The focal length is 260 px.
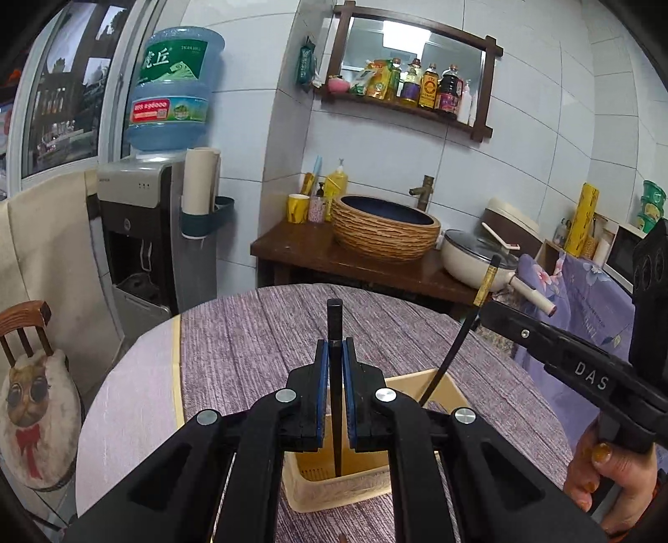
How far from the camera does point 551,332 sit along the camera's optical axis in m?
0.098

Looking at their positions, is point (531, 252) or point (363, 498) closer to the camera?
point (363, 498)

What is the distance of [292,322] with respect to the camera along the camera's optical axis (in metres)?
0.460

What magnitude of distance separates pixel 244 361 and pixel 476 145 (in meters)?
1.167

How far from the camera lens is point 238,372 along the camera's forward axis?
0.334m

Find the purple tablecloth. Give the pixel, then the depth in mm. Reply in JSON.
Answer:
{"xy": [259, 334], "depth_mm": 414}

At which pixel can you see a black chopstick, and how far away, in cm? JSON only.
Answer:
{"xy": [335, 330], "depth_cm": 11.7}

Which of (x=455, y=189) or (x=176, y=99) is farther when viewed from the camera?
(x=455, y=189)

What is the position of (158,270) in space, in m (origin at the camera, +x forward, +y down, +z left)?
(0.598, -0.026, 0.499)

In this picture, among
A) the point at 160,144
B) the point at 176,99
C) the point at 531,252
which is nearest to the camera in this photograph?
the point at 176,99

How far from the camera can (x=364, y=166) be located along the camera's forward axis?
1017 millimetres

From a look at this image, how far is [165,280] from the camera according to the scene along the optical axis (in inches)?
23.98

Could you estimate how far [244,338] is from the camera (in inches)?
15.63

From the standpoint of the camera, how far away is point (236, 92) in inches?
23.28

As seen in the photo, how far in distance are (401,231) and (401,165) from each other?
0.470 meters

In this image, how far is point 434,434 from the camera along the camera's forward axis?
0.208ft

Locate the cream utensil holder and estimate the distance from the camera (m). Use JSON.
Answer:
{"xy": [411, 382], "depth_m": 0.197}

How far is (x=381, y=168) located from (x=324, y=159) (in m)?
0.249

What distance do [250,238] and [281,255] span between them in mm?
151

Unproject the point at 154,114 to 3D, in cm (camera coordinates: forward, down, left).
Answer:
(42.7, -42.4, 46.2)
